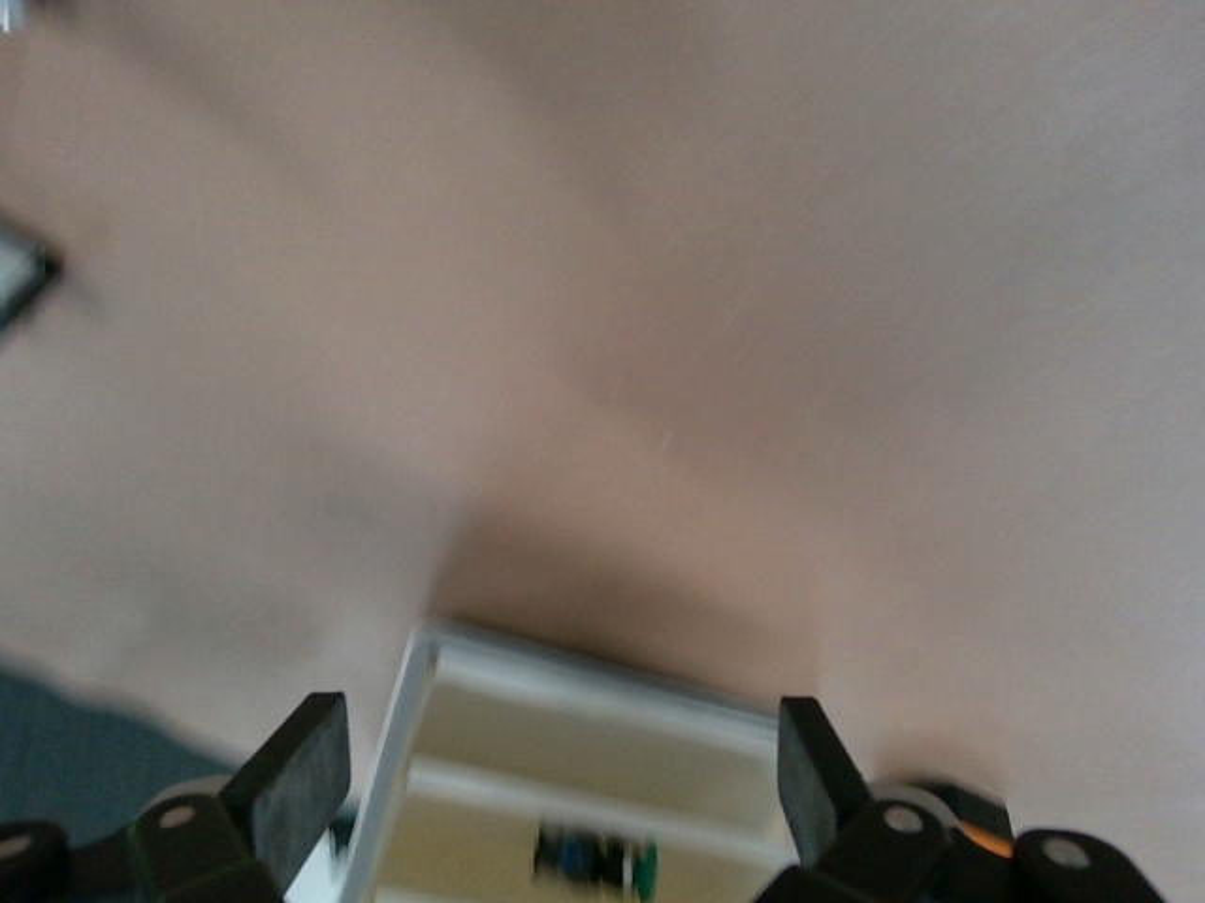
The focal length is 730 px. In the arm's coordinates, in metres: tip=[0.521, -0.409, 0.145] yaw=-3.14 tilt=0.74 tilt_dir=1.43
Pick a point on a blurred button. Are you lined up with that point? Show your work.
Blurred button: pixel (594, 856)
Going straight down, the gripper lands at: (631, 328)
Offset right in the image ≈ -0.012 m
Offset up in the image ≈ -0.354 m
Image right, in the arm's axes = (cos(yaw), sin(yaw)) = (cos(-3.14), sin(-3.14)) = (-1.000, -0.002)
Image up, in the arm's axes = (-sin(yaw), cos(yaw)) = (0.002, -1.000)
Move = offset right * image right + offset up * image up = -0.012 * (-1.000, -0.002) + (-0.354) * (0.002, -1.000) = (0.011, 0.354) m
Goal = tip + move = (0.521, -0.409) + (0.011, 0.354) = (0.532, -0.055) m
Length of the move = sqrt(0.011^2 + 0.354^2) = 0.354 m
Lined up (within 0.02 m)? 0.354 >= 0.02, so no
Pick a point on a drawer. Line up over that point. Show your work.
Drawer: pixel (603, 674)
Going straight down, the gripper lands at: (631, 328)
Offset right in the image ≈ -0.016 m
Offset up in the image ≈ -0.281 m
Image right, in the arm's axes = (cos(yaw), sin(yaw)) = (cos(-3.14), sin(-3.14)) = (-1.000, -0.002)
Image up, in the arm's axes = (-sin(yaw), cos(yaw)) = (0.002, -1.000)
Move = offset right * image right + offset up * image up = -0.016 * (-1.000, -0.002) + (-0.281) * (0.002, -1.000) = (0.015, 0.281) m
Goal = tip + move = (0.521, -0.409) + (0.015, 0.281) = (0.536, -0.128) m
Length of the move = sqrt(0.015^2 + 0.281^2) = 0.281 m
Lined up before the move (within 0.02 m)? 0.281 >= 0.02, so no
